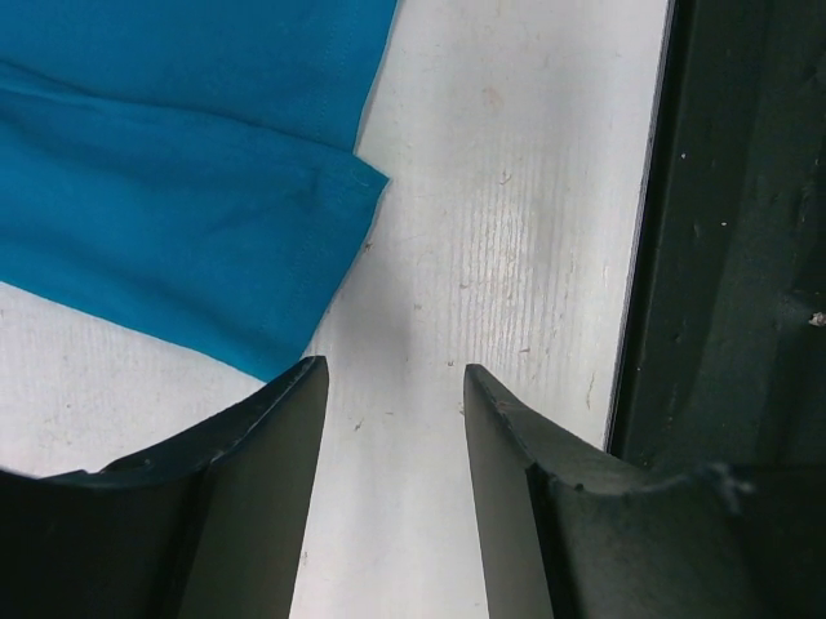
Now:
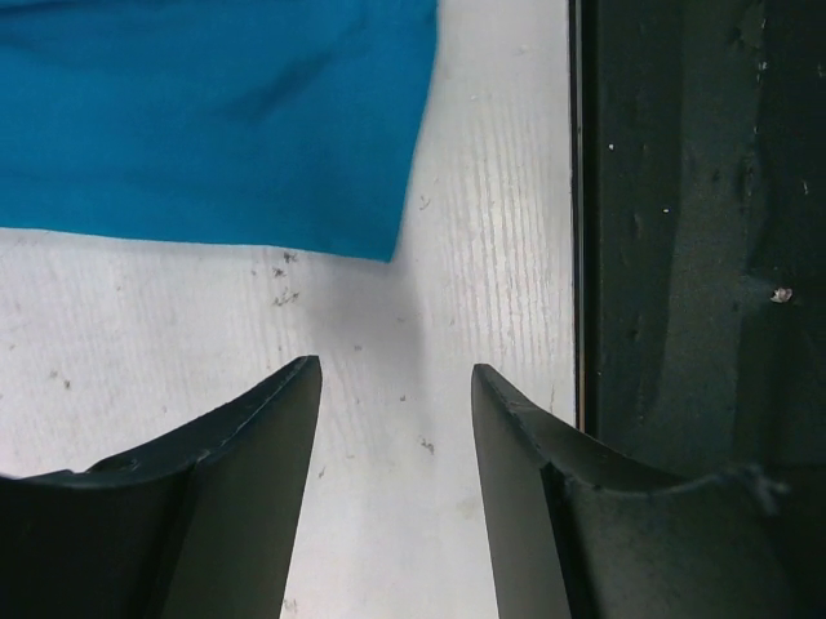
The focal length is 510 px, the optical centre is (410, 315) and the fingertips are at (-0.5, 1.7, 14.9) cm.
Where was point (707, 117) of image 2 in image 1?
[774, 144]
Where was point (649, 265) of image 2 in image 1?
[701, 273]
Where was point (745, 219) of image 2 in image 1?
[796, 243]
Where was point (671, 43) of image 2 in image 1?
[752, 70]
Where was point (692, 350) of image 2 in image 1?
[728, 359]
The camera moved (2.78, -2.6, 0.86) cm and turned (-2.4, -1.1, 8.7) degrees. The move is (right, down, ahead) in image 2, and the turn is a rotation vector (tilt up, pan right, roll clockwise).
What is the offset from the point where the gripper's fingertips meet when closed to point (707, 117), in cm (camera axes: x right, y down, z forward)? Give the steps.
In image 1: (774, 144)
Lens distortion: small
Corrected for the turn = (774, 144) rotated by (2.4, 1.1, -8.7) degrees = (763, 61)
Shift in x = 763 − 707 = 56 px
Pixels from centre = 763 − 410 = 353 px
Depth = (focal length × move right − pixels from centre × move ahead) ÷ shift = (510 × 2.78 − 353 × 0.86) ÷ 56 = (1417.8 − 303.58) ÷ 56 = 1114.22 ÷ 56 = 19.9 cm
Right of the camera ≈ 11.8 cm
Down from the camera ≈ -7.9 cm
From the fingertips = (right, down, depth) − fingertips = (11.8, -7.9, 19.9) − (-0.5, 1.7, 14.9) = (12.3, -9.6, 5.0) cm
Between the fingers? no
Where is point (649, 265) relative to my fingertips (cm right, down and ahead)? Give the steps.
In image 1: (701, 273)
Lens distortion: small
Corrected for the turn = (701, 273) rotated by (2.4, 1.1, -8.7) degrees = (704, 206)
Shift in y = 206 − 265 = -59 px
Pixels from centre = 206 − 315 = -109 px
Depth = (focal length × move down − pixels from centre × move ahead) ÷ shift = (510 × (-2.6) − (-109) × 0.86) ÷ (-59) = (-1326 − (-93.74)) ÷ (-59) = -1232.26 ÷ (-59) = 20.9 cm
Right of the camera ≈ 10.0 cm
Down from the camera ≈ -2.1 cm
From the fingertips = (right, down, depth) − fingertips = (10.0, -2.1, 20.9) − (-0.5, 1.7, 14.9) = (10.5, -3.8, 6.0) cm
Between the fingers? no
